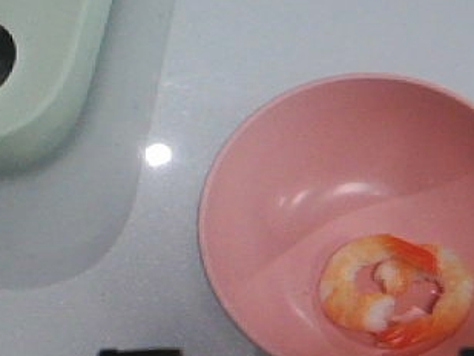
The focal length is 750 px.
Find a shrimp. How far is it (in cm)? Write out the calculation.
Position in the image: (358, 310)
Edges: (334, 321), (404, 240)
Size in the image = √((404 − 334)² + (321 − 240)²) = 107 px
Real size ≈ 4.7 cm
Distance from the camera = focal length × real size ÷ size in the image = 750 × 4.7 ÷ 107 = 32.9 cm
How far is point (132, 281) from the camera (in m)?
0.348
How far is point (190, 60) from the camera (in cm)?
40.6
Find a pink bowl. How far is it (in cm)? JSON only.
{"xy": [350, 157], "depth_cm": 34.2}
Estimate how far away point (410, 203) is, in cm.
34.2
